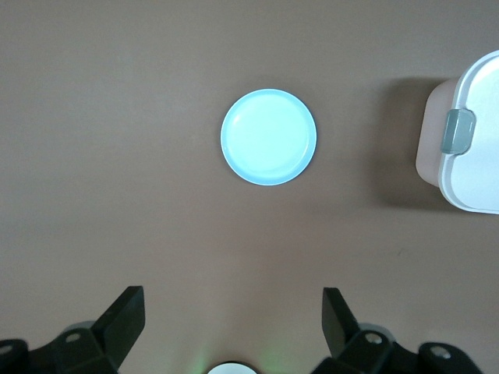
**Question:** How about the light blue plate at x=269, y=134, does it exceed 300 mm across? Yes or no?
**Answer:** No

